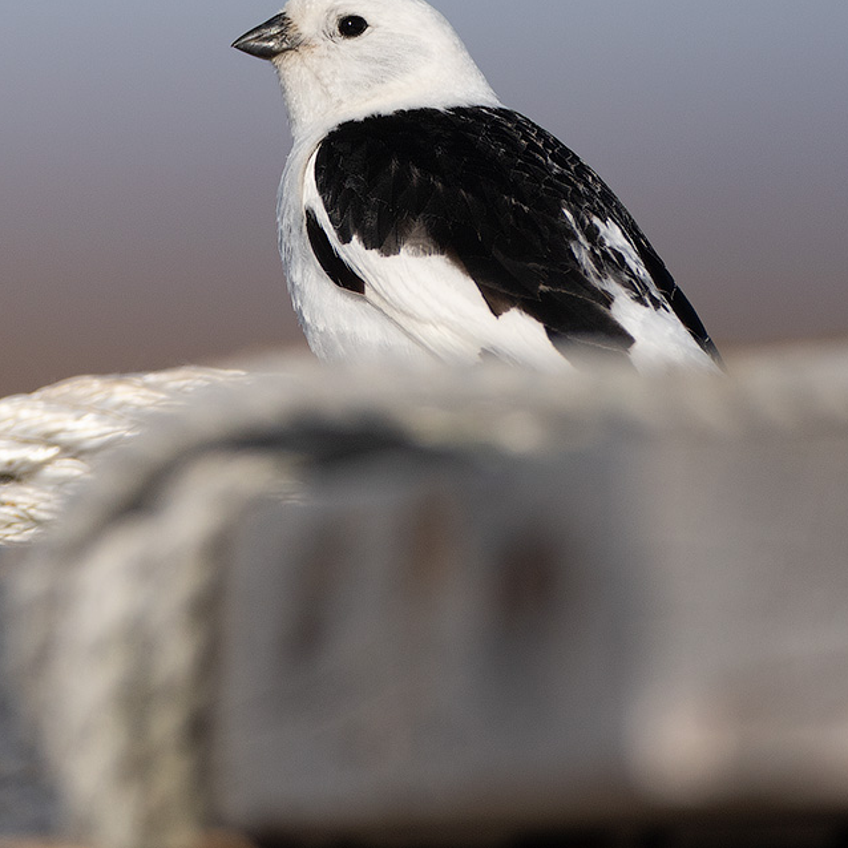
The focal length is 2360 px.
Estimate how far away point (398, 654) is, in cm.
19.6
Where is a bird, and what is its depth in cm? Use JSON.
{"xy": [448, 205], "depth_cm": 41.0}
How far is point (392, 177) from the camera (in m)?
0.42
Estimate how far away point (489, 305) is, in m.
0.40
